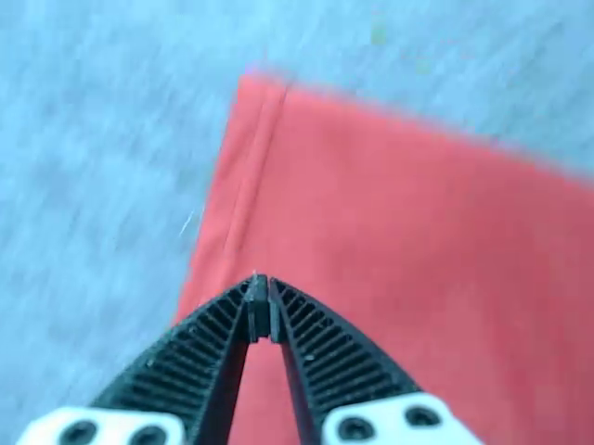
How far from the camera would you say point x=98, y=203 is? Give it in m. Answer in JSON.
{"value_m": 0.174}
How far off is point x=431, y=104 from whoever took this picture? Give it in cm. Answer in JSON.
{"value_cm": 17.5}
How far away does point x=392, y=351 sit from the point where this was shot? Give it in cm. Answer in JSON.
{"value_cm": 17.5}
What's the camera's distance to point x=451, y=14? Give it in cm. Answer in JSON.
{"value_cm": 17.4}
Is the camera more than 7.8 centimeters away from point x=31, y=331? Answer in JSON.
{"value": true}
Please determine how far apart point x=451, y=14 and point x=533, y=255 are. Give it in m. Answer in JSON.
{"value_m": 0.105}
